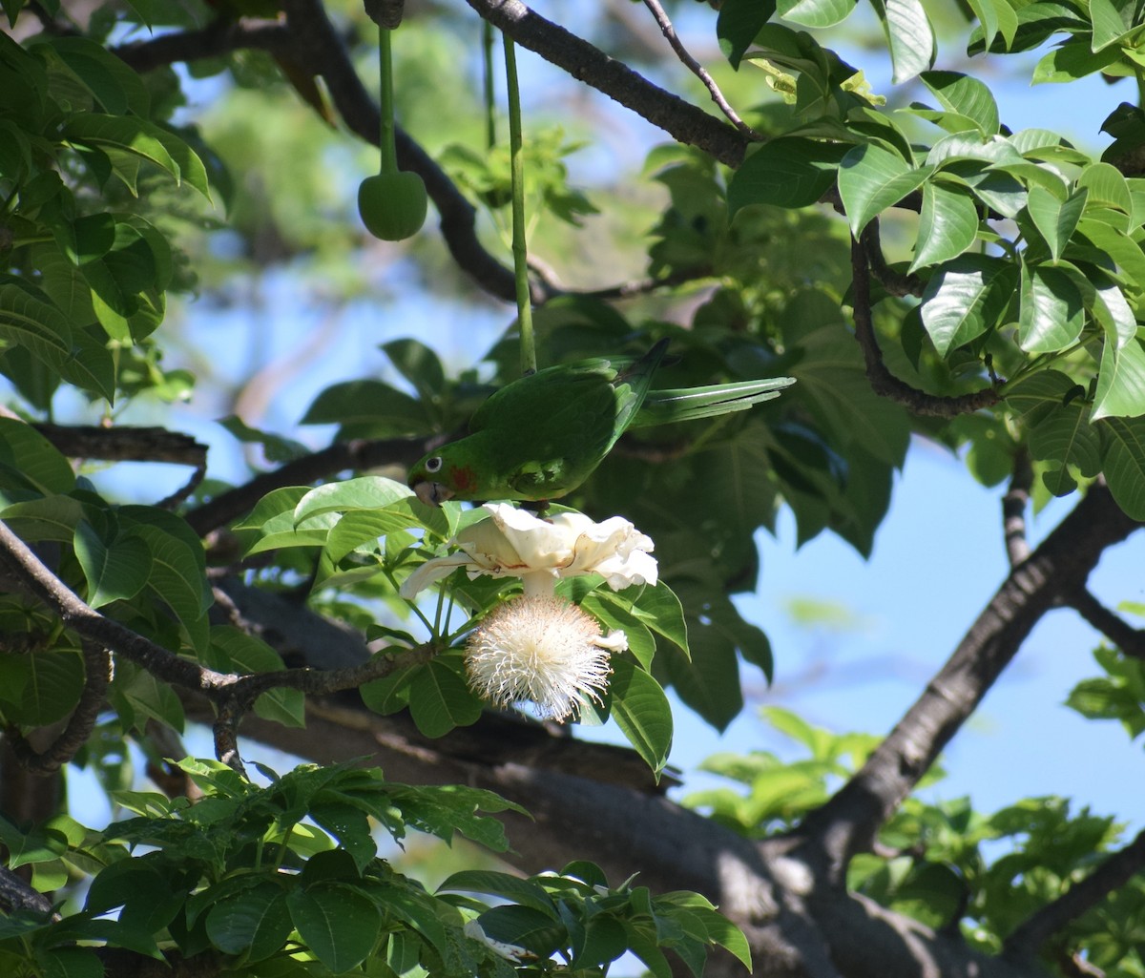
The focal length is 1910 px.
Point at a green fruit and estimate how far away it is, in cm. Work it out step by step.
Location: (393, 205)
Edges: (365, 226), (423, 182)
Size in the image = sqrt((423 - 365)^2 + (226 - 182)^2) = 73 px
Physical size ≈ 5.4 cm
Depth = focal length * physical size / size in the image = 1910 * 5.4 / 73 = 141.3 cm
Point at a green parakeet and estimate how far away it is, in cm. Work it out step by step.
Location: (567, 426)
Edges: (408, 481), (790, 378)
Size in the image = sqrt((790 - 408)^2 + (481 - 378)^2) = 396 px
Physical size ≈ 27.0 cm
Depth = focal length * physical size / size in the image = 1910 * 27.0 / 396 = 130.2 cm
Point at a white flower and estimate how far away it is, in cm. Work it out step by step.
Location: (543, 551)
Edges: (405, 581), (651, 549)
Size in the image = sqrt((651 - 405)^2 + (581 - 549)^2) = 248 px
Physical size ≈ 16.4 cm
Depth = focal length * physical size / size in the image = 1910 * 16.4 / 248 = 126.3 cm
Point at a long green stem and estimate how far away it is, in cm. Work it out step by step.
Location: (519, 216)
Edges: (505, 34), (528, 371)
Size in the image = sqrt((528 - 505)^2 + (371 - 34)^2) = 338 px
Physical size ≈ 23.6 cm
Depth = focal length * physical size / size in the image = 1910 * 23.6 / 338 = 133.4 cm
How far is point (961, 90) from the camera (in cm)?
142.2
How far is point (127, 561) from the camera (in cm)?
143.6
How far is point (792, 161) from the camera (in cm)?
139.6
